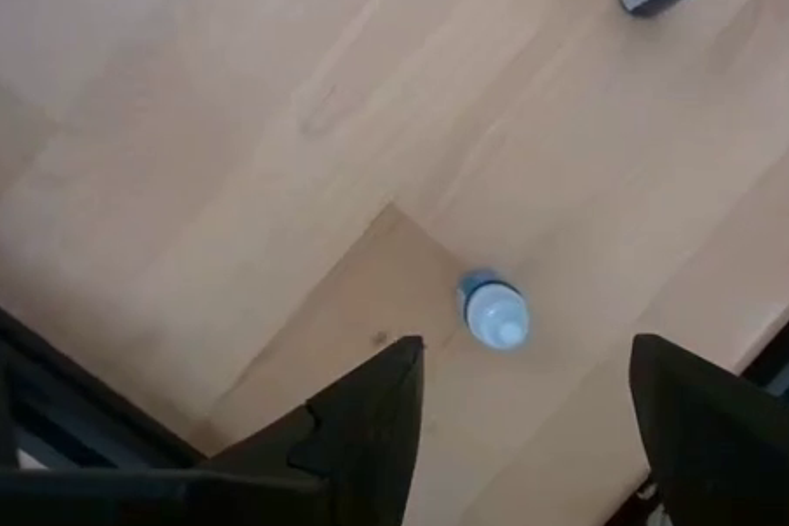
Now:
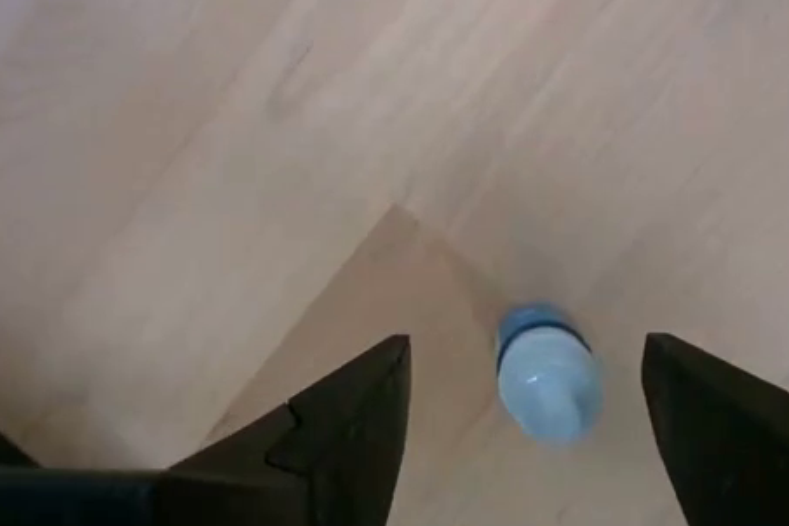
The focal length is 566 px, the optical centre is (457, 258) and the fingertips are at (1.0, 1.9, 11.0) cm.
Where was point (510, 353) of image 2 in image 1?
[473, 300]
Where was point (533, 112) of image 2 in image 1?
[487, 139]
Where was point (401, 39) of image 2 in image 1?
[398, 87]
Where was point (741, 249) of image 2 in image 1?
[612, 232]
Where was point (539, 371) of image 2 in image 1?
[492, 310]
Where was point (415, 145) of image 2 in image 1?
[405, 163]
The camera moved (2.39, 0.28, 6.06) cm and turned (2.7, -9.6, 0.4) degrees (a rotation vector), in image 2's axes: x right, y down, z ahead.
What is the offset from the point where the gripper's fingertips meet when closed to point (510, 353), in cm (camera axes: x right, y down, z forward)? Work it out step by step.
Same point in image 1: (473, 300)
Lens distortion: small
With the camera's turn undone = (473, 300) rotated by (-2.7, 9.6, -0.4) degrees = (570, 328)
Disparity in x = 570 − 510 = 60 px
Pixels from centre = 570 − 457 = 113 px
Depth = (focal length × move right − pixels from centre × move ahead) / disparity = (566 × 2.39 − 113 × 6.06) / 60 = (1352.74 − 684.78) / 60 = 667.96 / 60 = 11.1 cm
Right of the camera = (x − centre x) × depth / focal length = (510 − 457) × 11.1 / 566 = 1.0 cm
Down from the camera = (y − centre y) × depth / focal length = (353 − 258) × 11.1 / 566 = 1.9 cm
Offset = (right, down, depth) − fingertips = (1.0, 1.9, 11.1) − (1.0, 1.9, 11.0) = (0.0, 0.0, 0.1) cm
Between the fingers? yes
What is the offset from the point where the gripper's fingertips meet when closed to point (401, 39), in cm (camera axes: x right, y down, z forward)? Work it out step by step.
Same point in image 1: (398, 87)
Lens distortion: small
With the camera's turn undone = (398, 87) rotated by (-2.7, 9.6, -0.4) degrees = (492, 116)
Disparity in x = 492 − 401 = 91 px
Pixels from centre = 492 − 457 = 35 px
Depth = (focal length × move right − pixels from centre × move ahead) / disparity = (566 × 2.39 − 35 × 6.06) / 91 = (1352.74 − 212.1) / 91 = 1140.64 / 91 = 12.5 cm
Right of the camera = (x − centre x) × depth / focal length = (401 − 457) × 12.5 / 566 = -1.2 cm
Down from the camera = (y − centre y) × depth / focal length = (39 − 258) × 12.5 / 566 = -4.8 cm
Offset = (right, down, depth) − fingertips = (-1.2, -4.8, 12.5) − (1.0, 1.9, 11.0) = (-2.2, -6.7, 1.5) cm
Between the fingers? no
